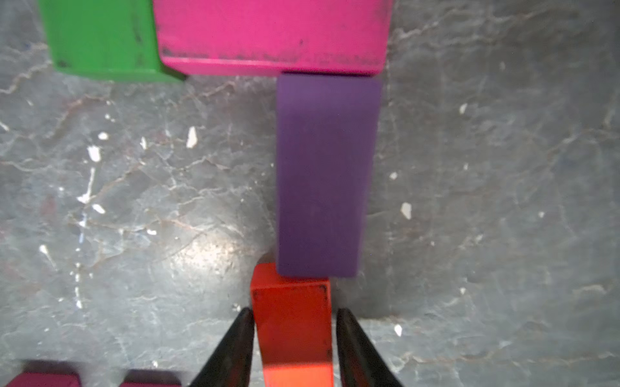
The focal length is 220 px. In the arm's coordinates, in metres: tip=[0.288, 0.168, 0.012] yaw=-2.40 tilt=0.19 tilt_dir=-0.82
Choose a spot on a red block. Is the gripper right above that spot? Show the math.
Red block: at (291, 328)
Going straight down, the gripper lands at: (300, 317)
Gap right in the image ≈ -0.003 m
Gap up in the image ≈ 0.006 m (measured parallel to the ground, though from here the point appears below the landing spot)
Image right, in the arm's axes = (cos(yaw), sin(yaw)) = (cos(-2.40), sin(-2.40)) = (-0.737, -0.675)
Image up, in the arm's axes = (-sin(yaw), cos(yaw)) = (0.675, -0.737)
Move = gap right × image right + gap up × image up = -0.003 × (-0.737, -0.675) + 0.006 × (0.675, -0.737) = (0.006, -0.002) m
Goal = tip + move = (0.288, 0.168) + (0.006, -0.002) = (0.294, 0.166) m
Length of the move = √(0.006² + (-0.002)²) = 0.006 m
Lined up (within 0.02 m)? 0.006 < 0.02, so yes
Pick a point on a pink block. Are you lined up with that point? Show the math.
Pink block: at (268, 33)
Going straight down, the gripper lands at: (300, 317)
Gap right in the image ≈ -0.008 m
Gap up in the image ≈ 0.096 m
Image right, in the arm's axes = (cos(yaw), sin(yaw)) = (cos(-2.40), sin(-2.40)) = (-0.737, -0.675)
Image up, in the arm's axes = (-sin(yaw), cos(yaw)) = (0.675, -0.737)
Move = gap right × image right + gap up × image up = -0.008 × (-0.737, -0.675) + 0.096 × (0.675, -0.737) = (0.071, -0.065) m
Goal = tip + move = (0.288, 0.168) + (0.071, -0.065) = (0.359, 0.103) m
Length of the move = √(0.071² + (-0.065)²) = 0.096 m
Lined up (within 0.02 m)? 0.096 ≥ 0.02, so no
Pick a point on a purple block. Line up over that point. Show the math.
Purple block: at (322, 174)
Going straight down, the gripper lands at: (300, 317)
Gap right in the image ≈ 0.006 m
Gap up in the image ≈ 0.062 m
Image right, in the arm's axes = (cos(yaw), sin(yaw)) = (cos(-2.40), sin(-2.40)) = (-0.737, -0.675)
Image up, in the arm's axes = (-sin(yaw), cos(yaw)) = (0.675, -0.737)
Move = gap right × image right + gap up × image up = 0.006 × (-0.737, -0.675) + 0.062 × (0.675, -0.737) = (0.037, -0.050) m
Goal = tip + move = (0.288, 0.168) + (0.037, -0.050) = (0.325, 0.118) m
Length of the move = √(0.037² + (-0.050)²) = 0.062 m
Lined up to begin with (within 0.02 m)? 0.062 ≥ 0.02, so no
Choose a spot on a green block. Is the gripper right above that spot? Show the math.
Green block: at (100, 36)
Going straight down, the gripper lands at: (300, 317)
Gap right in the image ≈ -0.052 m
Gap up in the image ≈ 0.095 m
Image right, in the arm's axes = (cos(yaw), sin(yaw)) = (cos(-2.40), sin(-2.40)) = (-0.737, -0.675)
Image up, in the arm's axes = (-sin(yaw), cos(yaw)) = (0.675, -0.737)
Move = gap right × image right + gap up × image up = -0.052 × (-0.737, -0.675) + 0.095 × (0.675, -0.737) = (0.102, -0.035) m
Goal = tip + move = (0.288, 0.168) + (0.102, -0.035) = (0.390, 0.133) m
Length of the move = √(0.102² + (-0.035)²) = 0.108 m
Lined up (within 0.02 m)? 0.108 ≥ 0.02, so no
